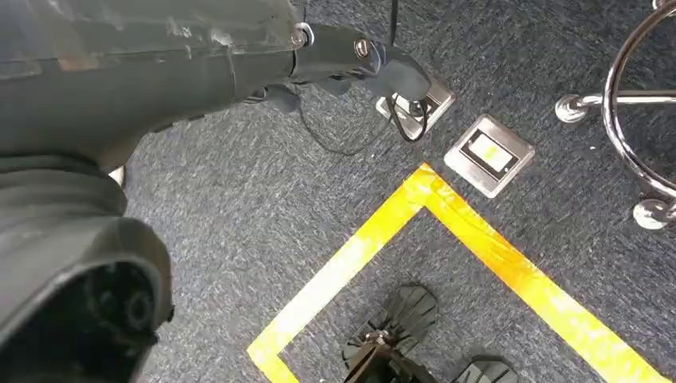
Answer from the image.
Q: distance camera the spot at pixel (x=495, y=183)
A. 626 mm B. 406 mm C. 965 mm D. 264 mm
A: A. 626 mm
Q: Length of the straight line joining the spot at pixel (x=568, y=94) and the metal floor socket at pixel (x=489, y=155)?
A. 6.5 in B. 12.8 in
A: A. 6.5 in
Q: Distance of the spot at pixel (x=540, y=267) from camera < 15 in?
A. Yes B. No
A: B. No
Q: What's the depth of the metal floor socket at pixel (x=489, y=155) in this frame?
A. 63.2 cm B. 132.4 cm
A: A. 63.2 cm
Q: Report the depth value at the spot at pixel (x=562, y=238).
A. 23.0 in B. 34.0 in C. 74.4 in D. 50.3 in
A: A. 23.0 in
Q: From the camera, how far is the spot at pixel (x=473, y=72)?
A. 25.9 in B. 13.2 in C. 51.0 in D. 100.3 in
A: A. 25.9 in
